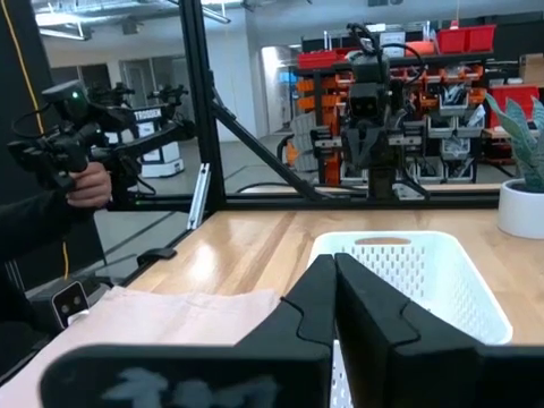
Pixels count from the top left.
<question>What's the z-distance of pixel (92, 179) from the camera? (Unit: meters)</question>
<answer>0.622 m</answer>
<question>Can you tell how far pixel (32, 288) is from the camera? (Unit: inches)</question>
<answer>92.9 in</answer>
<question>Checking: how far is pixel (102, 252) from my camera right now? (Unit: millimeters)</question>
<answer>2846 mm</answer>
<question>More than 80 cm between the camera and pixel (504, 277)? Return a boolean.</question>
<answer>false</answer>
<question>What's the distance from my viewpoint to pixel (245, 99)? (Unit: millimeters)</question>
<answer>5327 mm</answer>
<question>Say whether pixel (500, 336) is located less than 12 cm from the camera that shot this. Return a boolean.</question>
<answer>false</answer>
